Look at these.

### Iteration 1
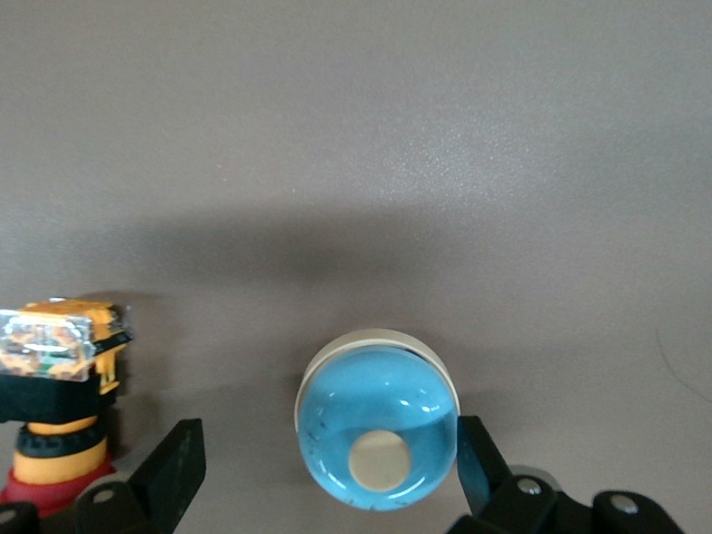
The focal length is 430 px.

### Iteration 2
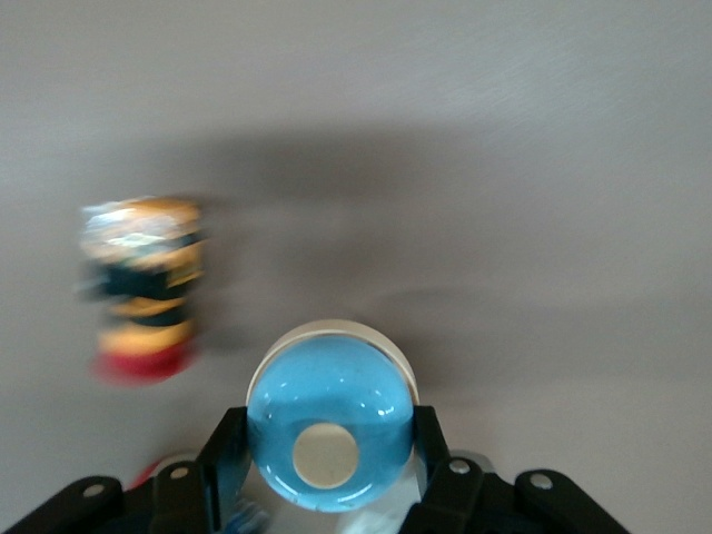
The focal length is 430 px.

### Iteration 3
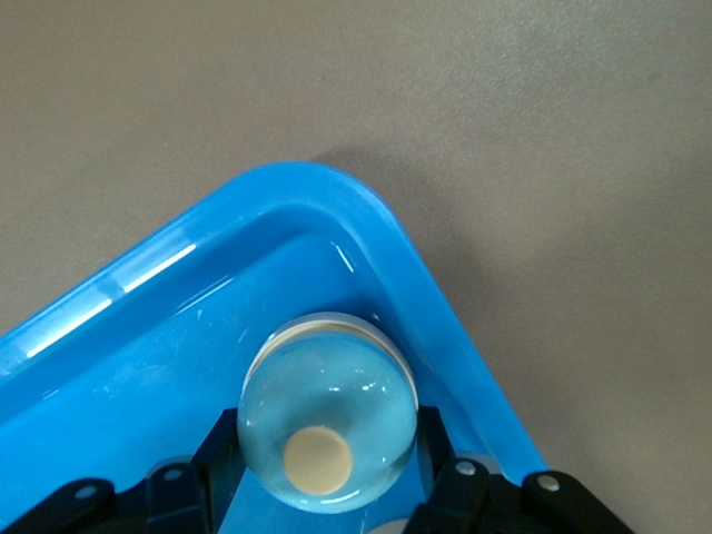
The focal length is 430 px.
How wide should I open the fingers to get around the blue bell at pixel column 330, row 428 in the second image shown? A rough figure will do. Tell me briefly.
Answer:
5 centimetres wide.
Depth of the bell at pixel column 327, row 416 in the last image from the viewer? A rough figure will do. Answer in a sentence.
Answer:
That's 12 centimetres.
